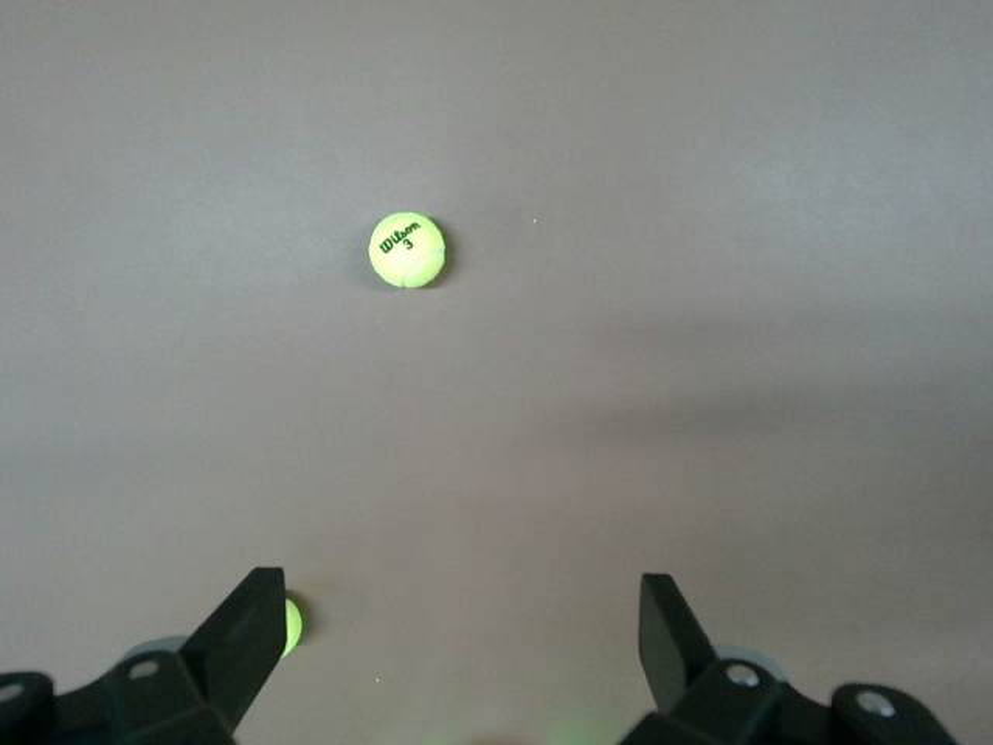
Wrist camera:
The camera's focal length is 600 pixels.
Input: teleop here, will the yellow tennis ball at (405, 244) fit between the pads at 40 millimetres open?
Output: no
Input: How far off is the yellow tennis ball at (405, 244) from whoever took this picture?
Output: 534 millimetres
